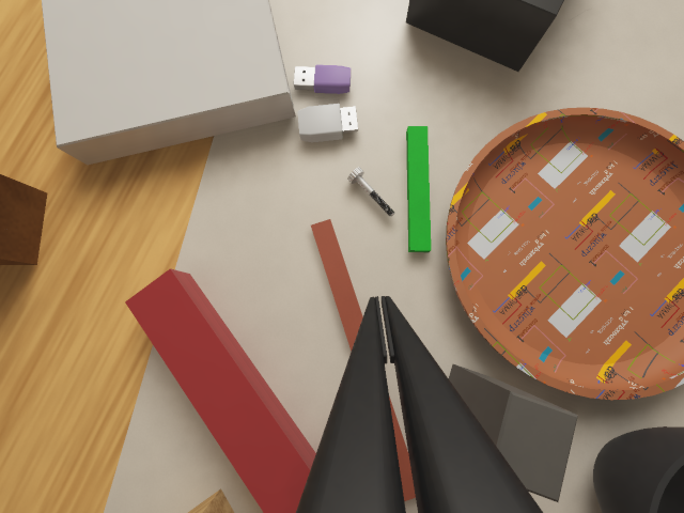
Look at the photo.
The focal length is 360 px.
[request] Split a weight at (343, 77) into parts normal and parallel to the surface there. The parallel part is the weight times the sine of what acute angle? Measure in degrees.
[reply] 6 deg.
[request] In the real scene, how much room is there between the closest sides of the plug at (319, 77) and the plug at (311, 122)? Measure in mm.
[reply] 10mm.
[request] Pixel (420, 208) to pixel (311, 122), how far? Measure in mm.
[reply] 77mm.
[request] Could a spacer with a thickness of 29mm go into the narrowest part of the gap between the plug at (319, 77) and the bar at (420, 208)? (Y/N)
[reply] Y.
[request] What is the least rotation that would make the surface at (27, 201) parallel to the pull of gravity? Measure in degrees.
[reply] 0 deg.
